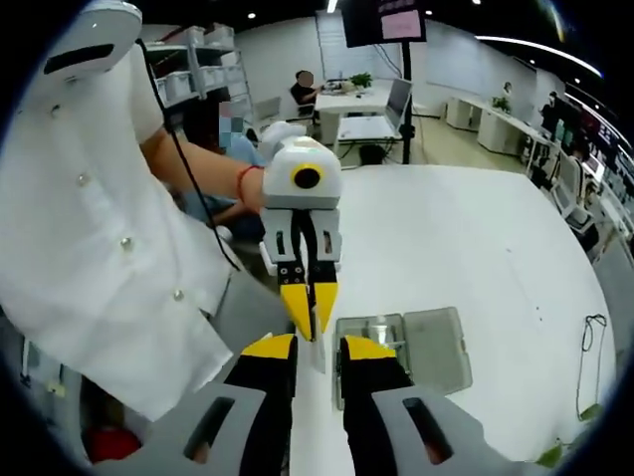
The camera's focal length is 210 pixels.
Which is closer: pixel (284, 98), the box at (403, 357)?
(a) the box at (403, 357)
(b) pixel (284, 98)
a

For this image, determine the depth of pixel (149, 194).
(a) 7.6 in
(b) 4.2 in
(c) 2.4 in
a

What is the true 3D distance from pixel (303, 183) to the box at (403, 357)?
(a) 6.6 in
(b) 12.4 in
b

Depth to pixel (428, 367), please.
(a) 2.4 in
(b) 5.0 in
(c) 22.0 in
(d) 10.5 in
d

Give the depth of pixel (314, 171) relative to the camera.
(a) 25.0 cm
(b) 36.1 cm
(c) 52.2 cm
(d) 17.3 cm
d

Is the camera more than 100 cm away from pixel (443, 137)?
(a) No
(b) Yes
b

